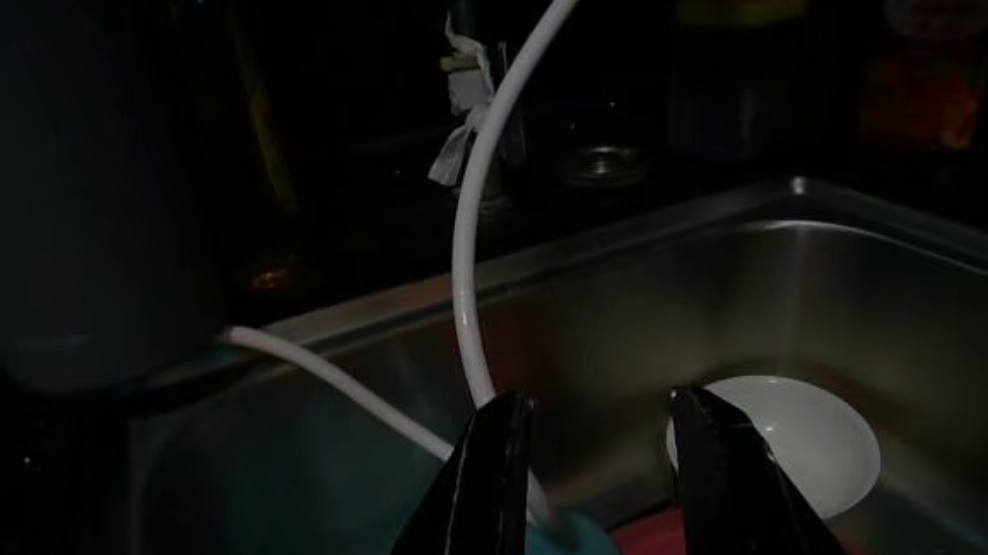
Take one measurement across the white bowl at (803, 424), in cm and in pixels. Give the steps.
Actual size: about 12.1 cm
Opposite edges: (760, 375), (865, 494)
Size in pixels = sqrt((865 - 760)^2 + (494 - 375)^2) = 159 px
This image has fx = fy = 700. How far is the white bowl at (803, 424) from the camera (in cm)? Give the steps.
Distance = focal length * actual size / size in pixels = 700 * 12.1 / 159 = 53.3 cm
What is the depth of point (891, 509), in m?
0.513
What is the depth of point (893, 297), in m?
0.504
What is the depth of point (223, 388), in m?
0.380
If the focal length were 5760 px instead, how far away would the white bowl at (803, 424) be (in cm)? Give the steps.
Distance = focal length * actual size / size in pixels = 5760 * 12.1 / 159 = 438.3 cm
